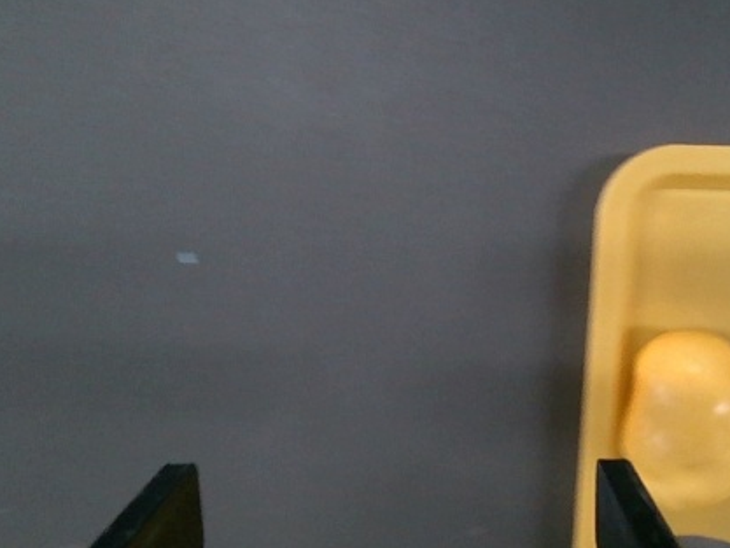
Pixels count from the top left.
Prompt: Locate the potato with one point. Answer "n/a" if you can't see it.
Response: (690, 417)

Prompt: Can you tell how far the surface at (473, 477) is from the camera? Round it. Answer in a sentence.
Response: I'd say 16 inches.

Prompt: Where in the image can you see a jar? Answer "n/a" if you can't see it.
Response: n/a

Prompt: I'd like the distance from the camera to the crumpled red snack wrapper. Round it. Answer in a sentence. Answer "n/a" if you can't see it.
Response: n/a

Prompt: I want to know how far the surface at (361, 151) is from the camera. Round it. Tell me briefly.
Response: Looks like 15 inches.

